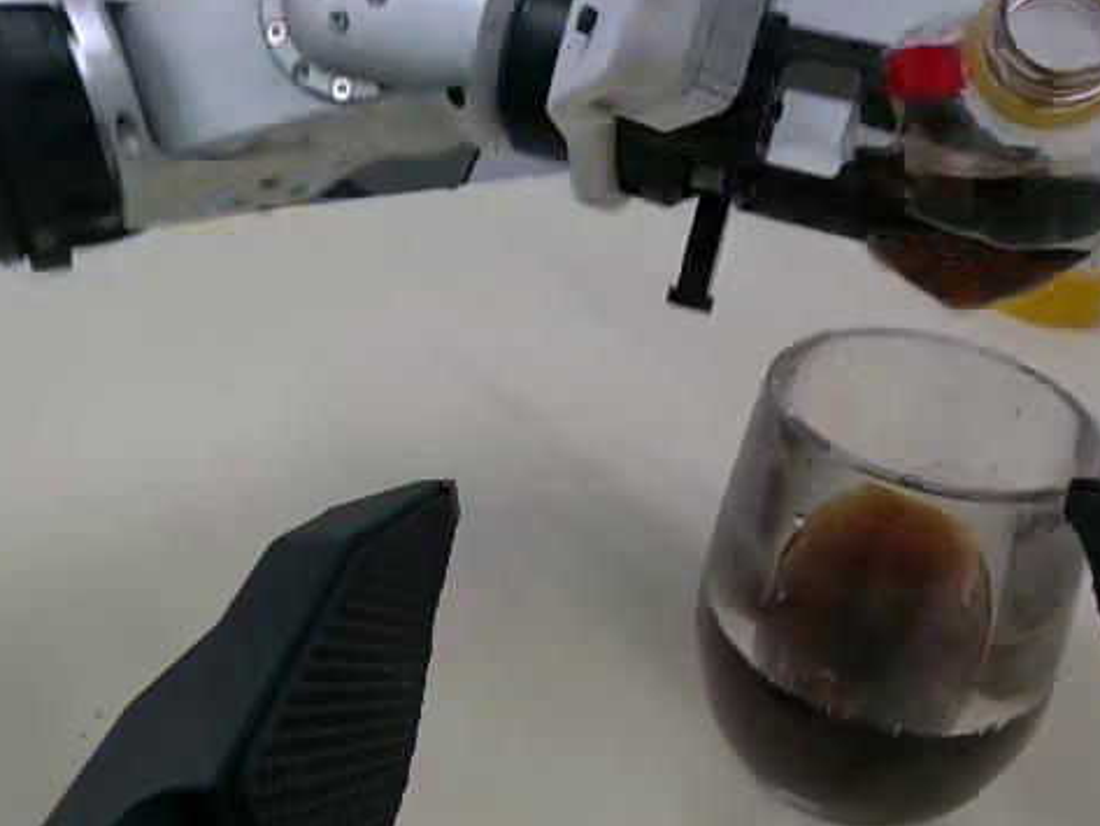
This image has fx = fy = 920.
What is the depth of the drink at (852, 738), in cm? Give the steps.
Actual size ≈ 5.5 cm
Edge pixels: (708, 698), (993, 777)
Size in pixels = √((993 − 708)² + (777 − 698)²) = 296 px
Distance = focal length × actual size / size in pixels = 920 × 5.5 / 296 = 17.1 cm
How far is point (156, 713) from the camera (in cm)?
6.1
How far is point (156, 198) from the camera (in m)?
0.251
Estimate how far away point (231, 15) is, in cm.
23.1
